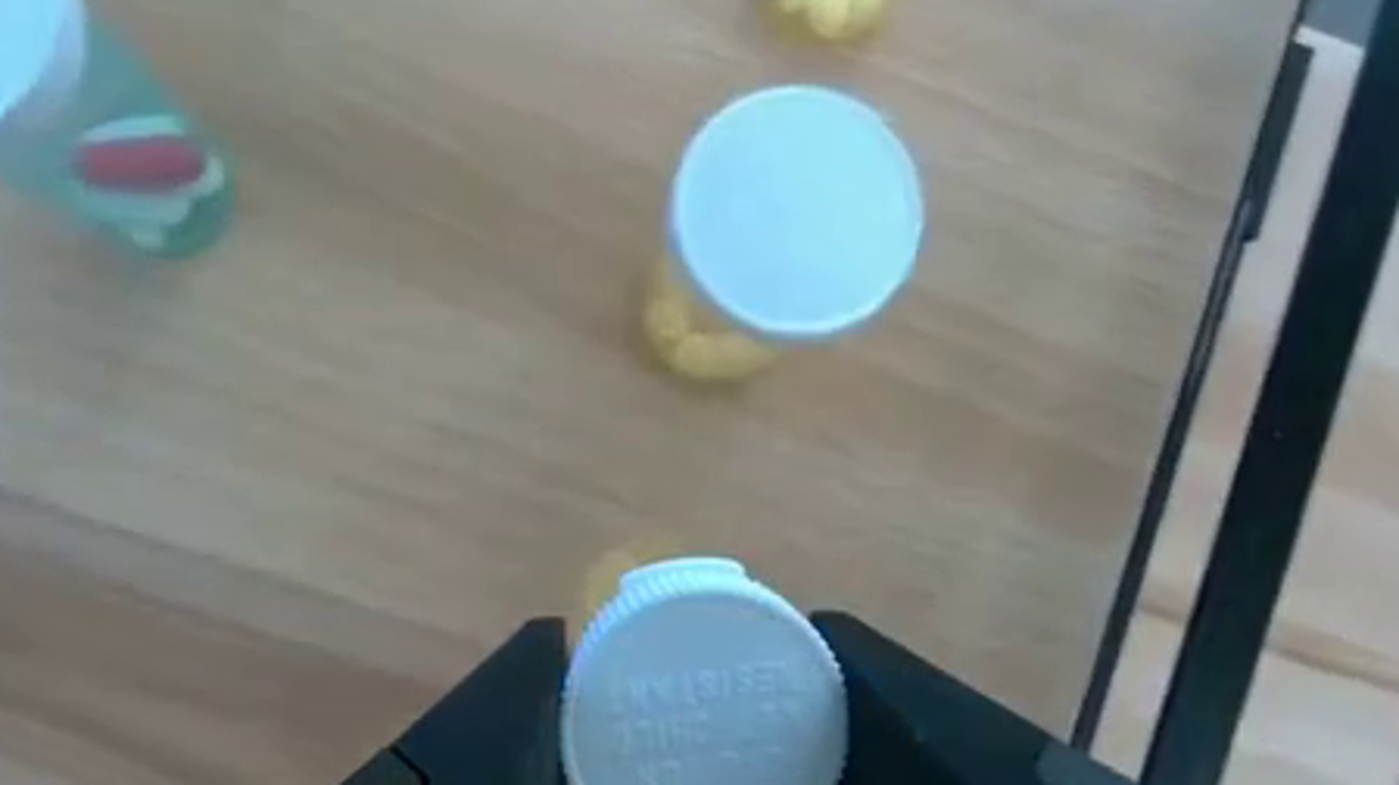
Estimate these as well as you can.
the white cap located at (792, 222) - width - 26 millimetres
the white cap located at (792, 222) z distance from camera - 104 millimetres
